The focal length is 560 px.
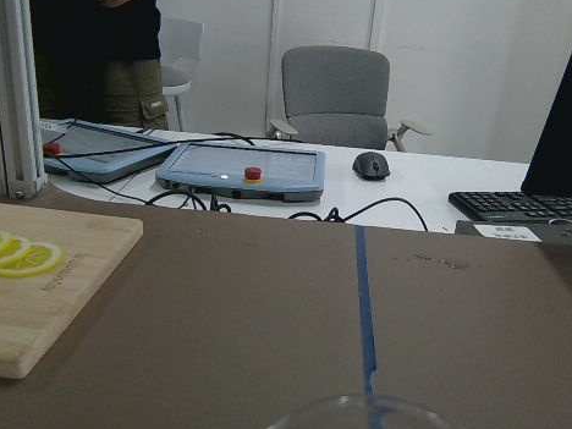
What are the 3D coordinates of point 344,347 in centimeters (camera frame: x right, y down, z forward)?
(4.6, 10.6, 44.6)

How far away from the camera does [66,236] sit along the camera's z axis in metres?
0.550

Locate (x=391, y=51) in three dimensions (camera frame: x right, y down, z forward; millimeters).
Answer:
(455, -700, 2417)

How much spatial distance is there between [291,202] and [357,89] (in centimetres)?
127.4

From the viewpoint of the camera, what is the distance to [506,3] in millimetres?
2311

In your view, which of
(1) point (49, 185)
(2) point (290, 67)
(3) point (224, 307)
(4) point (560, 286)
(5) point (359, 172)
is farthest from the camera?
(2) point (290, 67)

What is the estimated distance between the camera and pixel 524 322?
498 mm

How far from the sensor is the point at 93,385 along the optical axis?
15.33 inches

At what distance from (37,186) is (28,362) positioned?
309 millimetres

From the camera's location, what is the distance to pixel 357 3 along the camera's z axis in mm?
2347

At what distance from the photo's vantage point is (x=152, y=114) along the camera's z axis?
1701 millimetres

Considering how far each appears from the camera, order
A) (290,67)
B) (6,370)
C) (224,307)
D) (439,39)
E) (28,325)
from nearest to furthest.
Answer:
(6,370) < (28,325) < (224,307) < (290,67) < (439,39)

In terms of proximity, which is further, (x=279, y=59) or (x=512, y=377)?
(x=279, y=59)

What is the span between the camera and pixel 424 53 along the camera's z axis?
2413 mm

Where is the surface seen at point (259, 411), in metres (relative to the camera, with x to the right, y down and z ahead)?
(-0.017, 0.131, 0.376)

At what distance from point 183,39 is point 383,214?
149.6 centimetres

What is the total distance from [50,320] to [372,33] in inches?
86.75

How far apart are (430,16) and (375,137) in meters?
0.635

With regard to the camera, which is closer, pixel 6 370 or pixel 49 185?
pixel 6 370

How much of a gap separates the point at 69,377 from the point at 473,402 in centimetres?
28.3

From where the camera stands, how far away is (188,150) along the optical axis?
111.2cm

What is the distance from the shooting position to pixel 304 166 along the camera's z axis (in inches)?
42.34

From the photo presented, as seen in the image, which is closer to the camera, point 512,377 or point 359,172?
point 512,377
